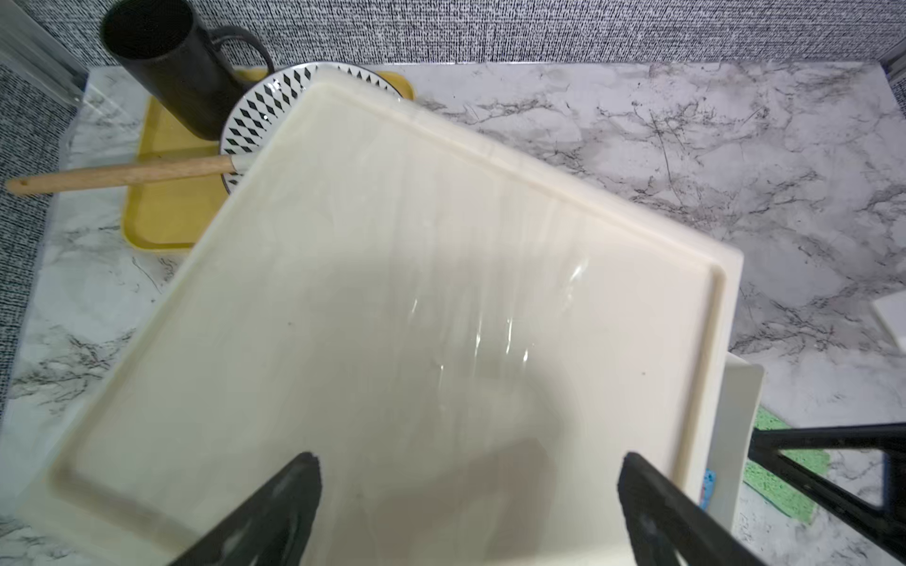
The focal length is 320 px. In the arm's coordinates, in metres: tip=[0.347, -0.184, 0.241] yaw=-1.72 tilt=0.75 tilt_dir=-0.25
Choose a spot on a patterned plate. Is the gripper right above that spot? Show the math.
Patterned plate: at (259, 111)
Going straight down, the gripper lands at: (460, 460)
Offset right in the image ≈ -0.203 m
Offset up in the image ≈ 0.292 m
Image right, in the arm's axes = (cos(yaw), sin(yaw)) = (cos(-1.72), sin(-1.72)) = (-0.149, -0.989)
Image up, in the arm's axes = (-sin(yaw), cos(yaw)) = (0.989, -0.149)
Move = offset right * image right + offset up * image up = -0.203 * (-0.149, -0.989) + 0.292 * (0.989, -0.149) = (0.319, 0.157) m
Goal = tip + move = (0.347, -0.184) + (0.319, 0.157) = (0.666, -0.027) m
Length of the move = sqrt(0.319^2 + 0.157^2) = 0.356 m
Lined up (within 0.02 m)? 0.356 >= 0.02, so no
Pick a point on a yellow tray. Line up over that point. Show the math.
Yellow tray: at (171, 209)
Going straight down, the gripper lands at: (460, 460)
Offset right in the image ≈ -0.292 m
Offset up in the image ≈ 0.194 m
Image right, in the arm's axes = (cos(yaw), sin(yaw)) = (cos(-1.72), sin(-1.72)) = (-0.149, -0.989)
Image up, in the arm's axes = (-sin(yaw), cos(yaw)) = (0.989, -0.149)
Move = offset right * image right + offset up * image up = -0.292 * (-0.149, -0.989) + 0.194 * (0.989, -0.149) = (0.235, 0.260) m
Goal = tip + move = (0.347, -0.184) + (0.235, 0.260) = (0.582, 0.076) m
Length of the move = sqrt(0.235^2 + 0.260^2) = 0.350 m
Lined up already (within 0.02 m)? 0.350 >= 0.02, so no
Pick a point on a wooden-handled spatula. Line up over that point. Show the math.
Wooden-handled spatula: at (92, 178)
Going straight down, the gripper lands at: (460, 460)
Offset right in the image ≈ -0.316 m
Offset up in the image ≈ 0.190 m
Image right, in the arm's axes = (cos(yaw), sin(yaw)) = (cos(-1.72), sin(-1.72)) = (-0.149, -0.989)
Image up, in the arm's axes = (-sin(yaw), cos(yaw)) = (0.989, -0.149)
Move = offset right * image right + offset up * image up = -0.316 * (-0.149, -0.989) + 0.190 * (0.989, -0.149) = (0.235, 0.284) m
Goal = tip + move = (0.347, -0.184) + (0.235, 0.284) = (0.582, 0.100) m
Length of the move = sqrt(0.235^2 + 0.284^2) = 0.369 m
Lined up already (within 0.02 m)? 0.369 >= 0.02, so no
